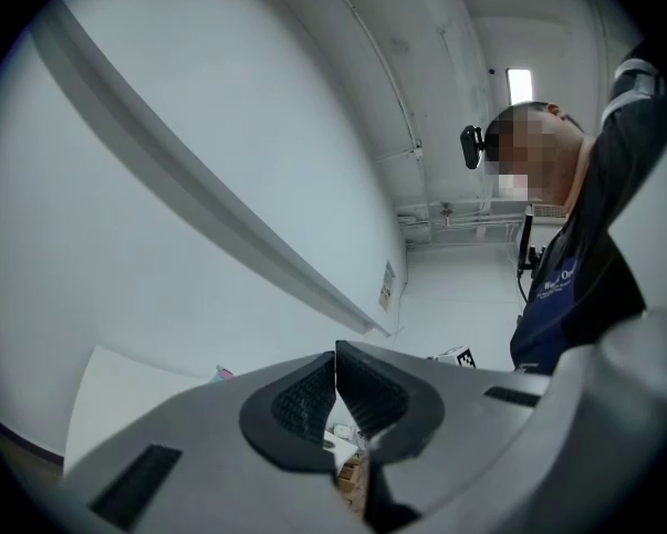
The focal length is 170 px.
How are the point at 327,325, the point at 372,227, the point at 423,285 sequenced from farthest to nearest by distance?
the point at 423,285, the point at 372,227, the point at 327,325

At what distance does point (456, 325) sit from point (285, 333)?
227.9 cm

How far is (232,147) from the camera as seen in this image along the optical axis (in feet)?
1.647

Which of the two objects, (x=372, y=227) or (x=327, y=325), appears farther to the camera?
(x=372, y=227)

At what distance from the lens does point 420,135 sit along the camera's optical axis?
149.0 cm

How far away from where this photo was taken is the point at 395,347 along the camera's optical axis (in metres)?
2.236

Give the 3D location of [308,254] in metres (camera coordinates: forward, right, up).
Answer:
(0.887, -0.137, 0.065)

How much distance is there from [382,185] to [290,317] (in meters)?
1.839

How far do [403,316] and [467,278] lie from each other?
1.187m

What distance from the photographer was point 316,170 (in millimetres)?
919

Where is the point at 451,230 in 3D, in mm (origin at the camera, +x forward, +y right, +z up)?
(2526, 2082, 625)

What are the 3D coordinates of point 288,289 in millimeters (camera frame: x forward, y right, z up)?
(999, -278, -137)

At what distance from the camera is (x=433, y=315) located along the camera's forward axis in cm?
221.0

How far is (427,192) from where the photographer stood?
211.0cm

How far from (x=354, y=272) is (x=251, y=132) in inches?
44.24

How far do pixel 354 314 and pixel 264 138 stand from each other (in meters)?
1.629

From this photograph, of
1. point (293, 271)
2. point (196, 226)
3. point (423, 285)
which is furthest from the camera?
point (423, 285)

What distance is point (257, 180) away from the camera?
61.3cm

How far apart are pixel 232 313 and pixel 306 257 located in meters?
0.467

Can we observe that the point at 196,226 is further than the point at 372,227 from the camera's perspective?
No

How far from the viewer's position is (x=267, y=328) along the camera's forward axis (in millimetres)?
869

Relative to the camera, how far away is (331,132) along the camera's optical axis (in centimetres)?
101.6

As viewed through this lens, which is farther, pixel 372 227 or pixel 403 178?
pixel 403 178
